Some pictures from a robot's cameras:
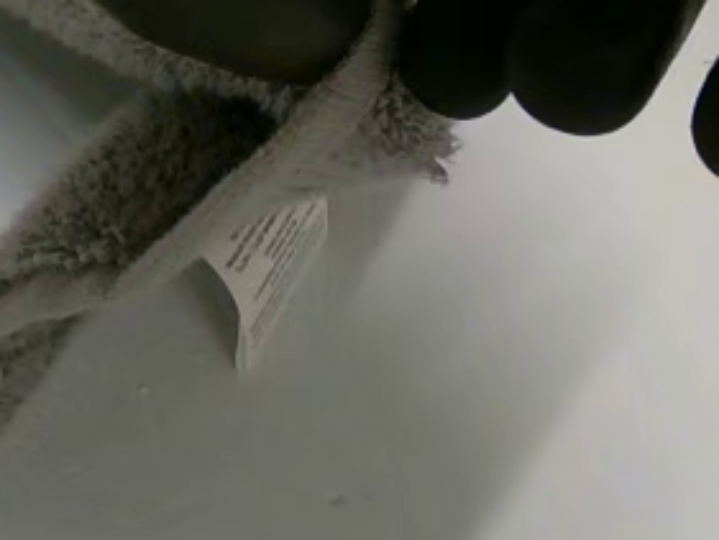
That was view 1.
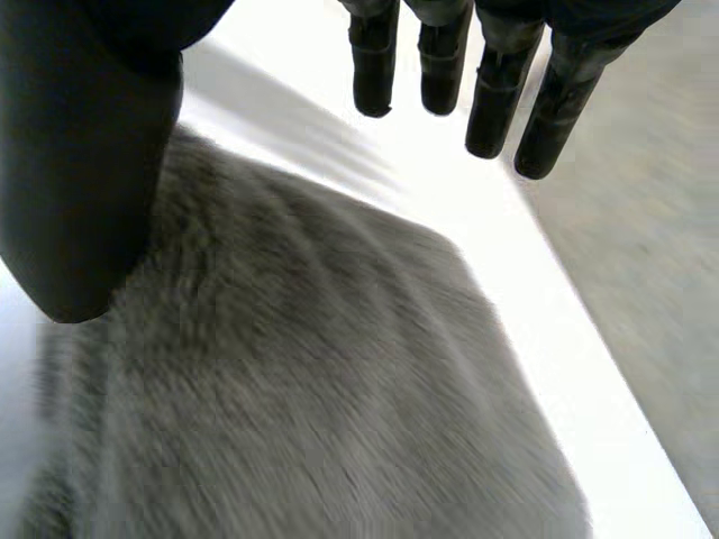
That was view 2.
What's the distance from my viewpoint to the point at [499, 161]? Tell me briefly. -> The camera is 30 inches from the point at [499, 161].
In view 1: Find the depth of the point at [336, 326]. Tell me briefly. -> Around 9 inches.
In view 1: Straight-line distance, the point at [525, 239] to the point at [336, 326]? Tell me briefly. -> Straight line: 3 inches.
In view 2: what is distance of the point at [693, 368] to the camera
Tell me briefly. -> The camera is 20 inches from the point at [693, 368].
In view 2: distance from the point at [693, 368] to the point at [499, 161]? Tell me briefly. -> That's roughly 16 inches.
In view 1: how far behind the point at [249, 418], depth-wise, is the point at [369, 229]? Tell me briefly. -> The point at [369, 229] is farther by 2 inches.
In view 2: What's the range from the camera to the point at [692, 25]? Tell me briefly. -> The depth is 23 inches.
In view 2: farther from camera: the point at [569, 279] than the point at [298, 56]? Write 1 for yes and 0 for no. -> 1
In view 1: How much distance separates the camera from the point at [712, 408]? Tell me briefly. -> Somewhere near 10 inches.
